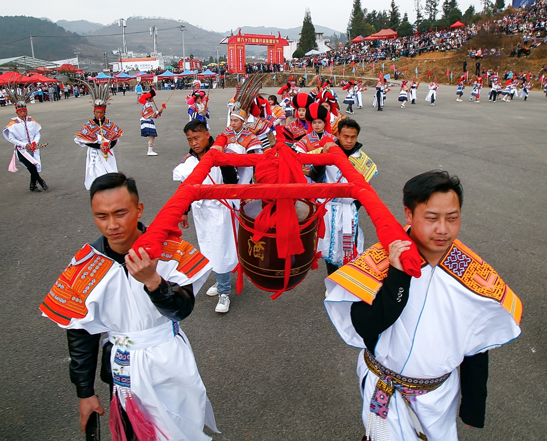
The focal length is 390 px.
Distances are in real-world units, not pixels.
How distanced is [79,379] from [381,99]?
822 inches

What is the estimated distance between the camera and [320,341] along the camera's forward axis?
3.37 m

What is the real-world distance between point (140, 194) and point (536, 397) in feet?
22.2

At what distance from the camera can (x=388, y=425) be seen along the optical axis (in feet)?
5.66

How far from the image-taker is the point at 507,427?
2502 millimetres

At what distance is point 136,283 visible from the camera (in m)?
1.73

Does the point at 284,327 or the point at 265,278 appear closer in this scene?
the point at 265,278

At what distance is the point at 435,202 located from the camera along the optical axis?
4.91 feet

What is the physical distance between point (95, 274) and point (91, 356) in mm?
411

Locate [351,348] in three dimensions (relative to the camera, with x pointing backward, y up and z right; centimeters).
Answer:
(-328, -109, 67)

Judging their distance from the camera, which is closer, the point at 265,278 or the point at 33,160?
the point at 265,278

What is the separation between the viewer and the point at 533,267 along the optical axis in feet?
14.9

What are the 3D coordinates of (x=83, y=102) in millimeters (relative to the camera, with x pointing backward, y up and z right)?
(-31750, 9764, -15673)

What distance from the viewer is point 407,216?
164 cm

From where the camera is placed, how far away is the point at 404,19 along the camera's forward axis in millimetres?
64500

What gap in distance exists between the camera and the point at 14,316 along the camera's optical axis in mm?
3801

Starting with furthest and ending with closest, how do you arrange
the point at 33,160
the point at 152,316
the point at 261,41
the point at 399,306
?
the point at 261,41 → the point at 33,160 → the point at 152,316 → the point at 399,306

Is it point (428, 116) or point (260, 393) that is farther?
point (428, 116)

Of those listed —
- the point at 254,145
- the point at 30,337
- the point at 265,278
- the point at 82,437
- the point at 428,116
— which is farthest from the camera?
the point at 428,116

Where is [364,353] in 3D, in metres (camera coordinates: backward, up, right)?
(-1.90, -0.66, 0.45)

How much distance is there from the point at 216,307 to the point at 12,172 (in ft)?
27.9

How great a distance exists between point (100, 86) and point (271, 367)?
20.8 feet

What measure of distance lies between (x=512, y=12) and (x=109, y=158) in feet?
181
